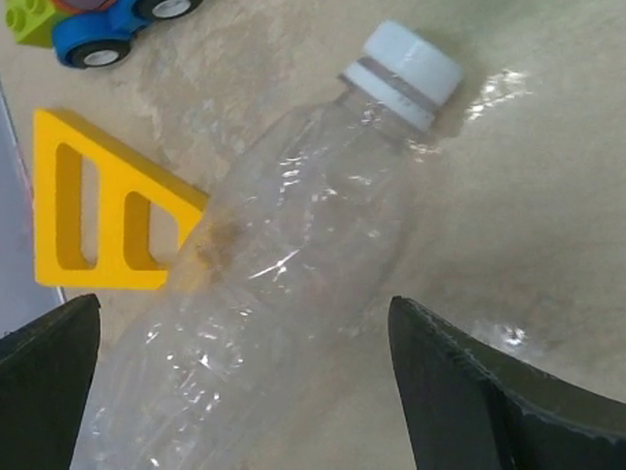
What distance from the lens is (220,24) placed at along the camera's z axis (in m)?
0.216

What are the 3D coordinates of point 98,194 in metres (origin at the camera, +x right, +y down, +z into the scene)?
(-0.109, -0.021, 0.268)

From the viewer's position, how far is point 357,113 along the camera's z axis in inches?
6.44

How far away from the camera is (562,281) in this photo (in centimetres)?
16.8

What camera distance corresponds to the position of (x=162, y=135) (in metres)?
0.243

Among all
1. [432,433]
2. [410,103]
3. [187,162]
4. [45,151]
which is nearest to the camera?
[432,433]

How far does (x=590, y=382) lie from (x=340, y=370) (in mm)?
86

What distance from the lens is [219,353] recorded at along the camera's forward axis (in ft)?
0.576

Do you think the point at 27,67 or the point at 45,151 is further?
the point at 27,67

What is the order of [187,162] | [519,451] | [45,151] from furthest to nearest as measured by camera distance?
[45,151]
[187,162]
[519,451]

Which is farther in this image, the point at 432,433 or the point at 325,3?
the point at 325,3

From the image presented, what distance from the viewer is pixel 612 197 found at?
158mm

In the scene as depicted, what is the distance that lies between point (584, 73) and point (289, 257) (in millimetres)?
102

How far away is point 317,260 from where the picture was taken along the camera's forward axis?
18.7 cm

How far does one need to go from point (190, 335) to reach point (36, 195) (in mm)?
150

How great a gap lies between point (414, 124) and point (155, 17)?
0.123m

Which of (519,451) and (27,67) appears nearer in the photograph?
(519,451)

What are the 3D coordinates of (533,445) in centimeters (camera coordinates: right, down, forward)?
(2.8, 2.7, 7.1)

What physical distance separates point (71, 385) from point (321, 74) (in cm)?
13.3

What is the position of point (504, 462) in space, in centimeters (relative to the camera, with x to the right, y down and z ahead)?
(2.7, 3.2, 8.0)

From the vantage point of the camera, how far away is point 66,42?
8.73 inches

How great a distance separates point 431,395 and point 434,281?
8.0 centimetres

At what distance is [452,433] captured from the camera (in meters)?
0.101
